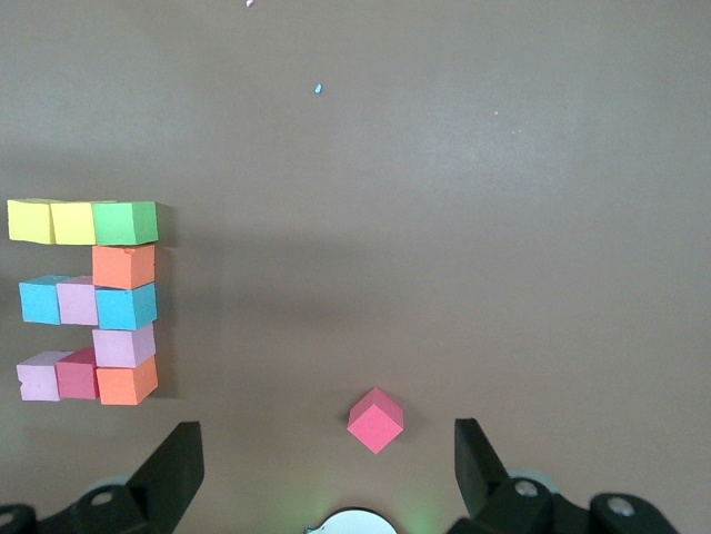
If you swept your gaze across the photo from one side edge to the other, which edge, right or left, should you start from to reach the reddish-pink cube at (78,383) as late as possible?
a) left b) right
b)
Reading the image line by line, starting at the top like a page of text, which of the pink cube at (376,422) or the green block at (124,223) comes earlier?
a) the pink cube b) the green block
b)
A sideways reach starts at the reddish-pink cube at (78,383) and ends at the pink cube at (376,422). Which image direction is that, left or right?
a) left b) right
b)
Reading the picture downward from its upper edge, which comes last, the green block at (124,223) or the pink cube at (376,422)?
a) the pink cube b) the green block
a)
If the orange block at (122,386) stays put and the pink cube at (376,422) is nudged so they separate, which way is the pink cube at (376,422) nudged, left or right, as the camera sees it?
a) left b) right
b)
